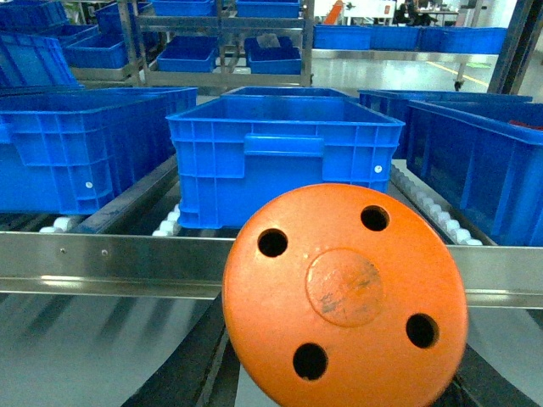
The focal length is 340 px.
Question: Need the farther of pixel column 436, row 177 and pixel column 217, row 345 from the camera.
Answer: My answer is pixel column 436, row 177.

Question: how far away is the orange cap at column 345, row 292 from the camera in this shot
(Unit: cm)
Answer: That's 6.4 centimetres.

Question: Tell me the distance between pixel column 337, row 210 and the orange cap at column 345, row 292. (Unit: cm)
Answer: About 1.6 centimetres, straight-line.

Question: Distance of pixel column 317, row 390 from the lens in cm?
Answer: 6.2 centimetres from the camera.

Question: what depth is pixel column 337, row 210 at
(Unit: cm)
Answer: It's about 6.8 centimetres away.

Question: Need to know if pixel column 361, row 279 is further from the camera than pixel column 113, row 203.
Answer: No

